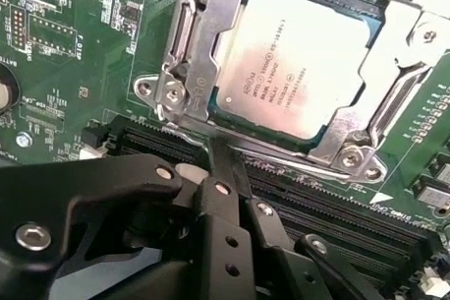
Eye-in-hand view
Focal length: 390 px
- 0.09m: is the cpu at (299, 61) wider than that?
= Nope.
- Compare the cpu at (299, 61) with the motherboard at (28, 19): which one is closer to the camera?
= cpu
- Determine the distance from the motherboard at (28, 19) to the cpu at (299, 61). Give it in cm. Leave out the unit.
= 10.4
